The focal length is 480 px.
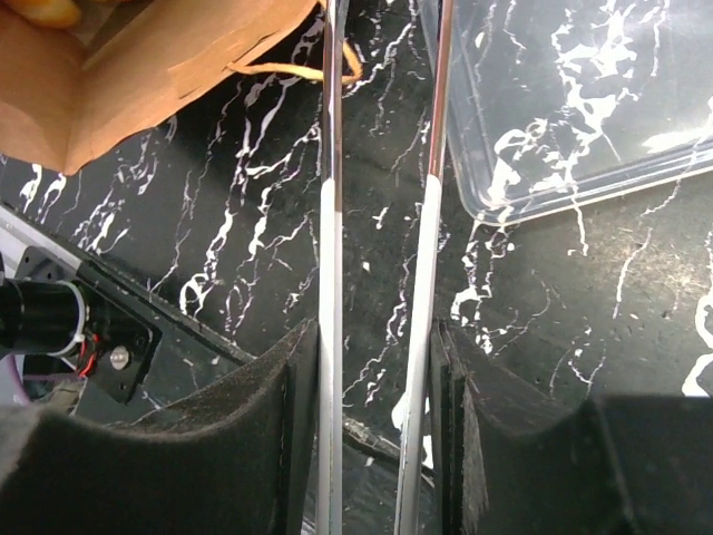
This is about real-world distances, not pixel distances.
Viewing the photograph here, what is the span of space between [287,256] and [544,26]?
0.232m

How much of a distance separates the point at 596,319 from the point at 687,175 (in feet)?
0.305

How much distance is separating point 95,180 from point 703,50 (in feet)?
1.618

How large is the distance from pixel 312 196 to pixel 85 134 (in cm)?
15.8

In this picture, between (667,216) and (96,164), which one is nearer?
(667,216)

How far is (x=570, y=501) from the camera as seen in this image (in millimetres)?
42

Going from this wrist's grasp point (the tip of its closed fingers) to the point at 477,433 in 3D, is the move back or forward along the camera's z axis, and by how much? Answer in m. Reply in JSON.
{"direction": "back", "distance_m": 0.083}

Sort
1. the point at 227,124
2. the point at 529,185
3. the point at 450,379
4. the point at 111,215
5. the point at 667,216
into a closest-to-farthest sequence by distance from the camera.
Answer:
1. the point at 450,379
2. the point at 667,216
3. the point at 529,185
4. the point at 227,124
5. the point at 111,215

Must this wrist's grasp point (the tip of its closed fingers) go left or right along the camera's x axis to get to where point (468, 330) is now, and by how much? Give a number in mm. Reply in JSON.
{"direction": "right", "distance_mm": 63}

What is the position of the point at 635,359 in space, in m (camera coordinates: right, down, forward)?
(0.152, 0.050, 0.248)

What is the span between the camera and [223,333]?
1.253 ft

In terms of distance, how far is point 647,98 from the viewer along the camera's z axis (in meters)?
0.261

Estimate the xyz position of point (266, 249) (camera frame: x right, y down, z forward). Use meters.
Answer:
(-0.066, -0.014, 0.373)

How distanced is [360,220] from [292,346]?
0.229 metres

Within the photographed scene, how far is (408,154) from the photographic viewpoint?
0.328 meters

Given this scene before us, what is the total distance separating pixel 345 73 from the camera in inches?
14.18

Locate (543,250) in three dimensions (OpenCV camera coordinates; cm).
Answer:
(11.1, -1.0, 27.8)

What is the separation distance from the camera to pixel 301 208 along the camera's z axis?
36.3 centimetres

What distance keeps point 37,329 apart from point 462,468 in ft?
1.378

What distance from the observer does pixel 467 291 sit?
29.6 cm

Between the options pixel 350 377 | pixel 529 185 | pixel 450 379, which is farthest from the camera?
pixel 350 377

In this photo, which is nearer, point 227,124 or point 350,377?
point 350,377

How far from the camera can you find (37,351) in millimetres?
416

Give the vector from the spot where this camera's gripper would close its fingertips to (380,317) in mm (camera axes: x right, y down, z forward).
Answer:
(10, 14, 173)

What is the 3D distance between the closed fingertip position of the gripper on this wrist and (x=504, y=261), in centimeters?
16.4

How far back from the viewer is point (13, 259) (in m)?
0.518

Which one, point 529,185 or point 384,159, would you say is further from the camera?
point 384,159
